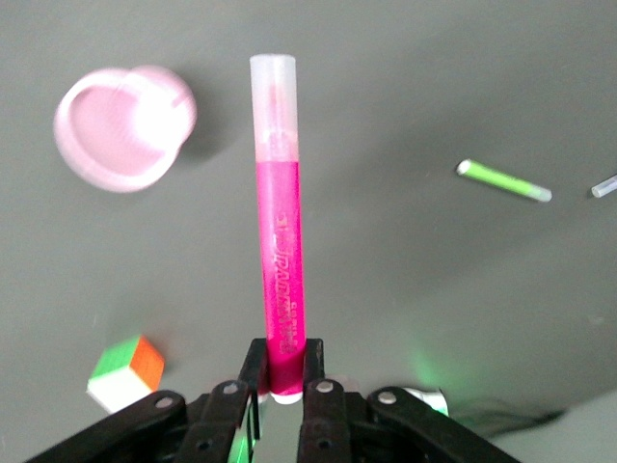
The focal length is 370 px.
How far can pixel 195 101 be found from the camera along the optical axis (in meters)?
0.386

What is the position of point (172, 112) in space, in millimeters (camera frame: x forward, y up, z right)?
(303, 100, -114)

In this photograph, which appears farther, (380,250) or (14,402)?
(14,402)

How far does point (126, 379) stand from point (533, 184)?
1.879ft

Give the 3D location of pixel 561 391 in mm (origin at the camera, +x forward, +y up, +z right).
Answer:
(671, -282, 453)

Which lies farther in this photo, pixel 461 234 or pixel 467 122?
pixel 461 234

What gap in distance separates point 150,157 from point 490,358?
1.919ft

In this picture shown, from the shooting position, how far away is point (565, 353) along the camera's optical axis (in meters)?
0.624

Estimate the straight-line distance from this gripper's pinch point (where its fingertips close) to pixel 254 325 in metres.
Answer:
0.378

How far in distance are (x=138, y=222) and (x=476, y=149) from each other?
0.411 meters

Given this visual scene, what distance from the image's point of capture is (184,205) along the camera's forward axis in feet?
1.434

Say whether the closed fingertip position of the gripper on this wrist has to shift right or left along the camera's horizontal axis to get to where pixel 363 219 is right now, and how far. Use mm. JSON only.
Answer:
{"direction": "right", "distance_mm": 76}

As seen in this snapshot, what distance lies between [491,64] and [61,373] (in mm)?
687

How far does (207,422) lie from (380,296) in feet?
1.477

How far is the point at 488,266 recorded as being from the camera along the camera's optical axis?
523 millimetres

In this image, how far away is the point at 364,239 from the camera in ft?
1.585

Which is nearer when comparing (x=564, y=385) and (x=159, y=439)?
(x=159, y=439)

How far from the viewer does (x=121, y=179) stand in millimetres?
321

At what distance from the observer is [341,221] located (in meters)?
0.468

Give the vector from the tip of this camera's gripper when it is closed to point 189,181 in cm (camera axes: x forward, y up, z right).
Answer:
(26.0, 12.3, -12.8)

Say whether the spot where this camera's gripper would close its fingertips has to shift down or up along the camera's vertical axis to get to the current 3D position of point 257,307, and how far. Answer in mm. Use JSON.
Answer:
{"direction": "down", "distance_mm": 36}

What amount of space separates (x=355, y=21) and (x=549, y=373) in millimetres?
646

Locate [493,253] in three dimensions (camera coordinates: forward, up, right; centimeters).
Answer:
(51.3, -2.4, 25.1)

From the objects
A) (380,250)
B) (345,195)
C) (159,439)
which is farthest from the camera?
(380,250)

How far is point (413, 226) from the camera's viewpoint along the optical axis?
1.578 feet

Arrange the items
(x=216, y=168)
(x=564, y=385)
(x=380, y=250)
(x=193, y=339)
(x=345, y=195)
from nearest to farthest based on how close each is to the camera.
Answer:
(x=216, y=168), (x=345, y=195), (x=380, y=250), (x=193, y=339), (x=564, y=385)

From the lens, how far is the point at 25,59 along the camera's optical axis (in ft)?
1.157
